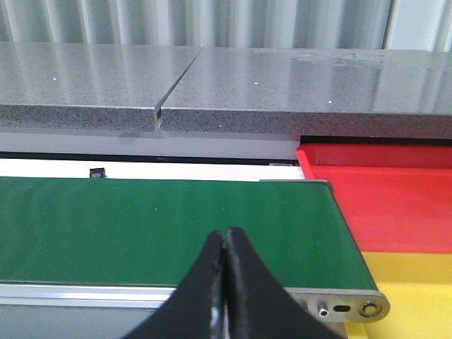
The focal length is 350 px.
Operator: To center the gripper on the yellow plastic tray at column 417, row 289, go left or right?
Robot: Right
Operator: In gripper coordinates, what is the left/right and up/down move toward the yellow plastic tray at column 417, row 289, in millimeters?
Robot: 177 millimeters right / 157 millimeters down
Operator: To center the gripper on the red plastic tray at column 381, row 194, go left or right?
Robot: Right
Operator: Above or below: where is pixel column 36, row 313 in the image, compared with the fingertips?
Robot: Below
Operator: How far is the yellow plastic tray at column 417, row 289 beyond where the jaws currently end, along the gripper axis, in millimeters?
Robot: 169 millimeters
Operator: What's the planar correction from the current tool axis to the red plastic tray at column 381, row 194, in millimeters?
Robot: 212 millimeters right / 142 millimeters down
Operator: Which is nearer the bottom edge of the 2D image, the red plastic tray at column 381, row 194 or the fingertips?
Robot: The fingertips
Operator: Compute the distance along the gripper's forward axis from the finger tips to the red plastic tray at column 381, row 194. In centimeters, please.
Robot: 34.0 centimeters
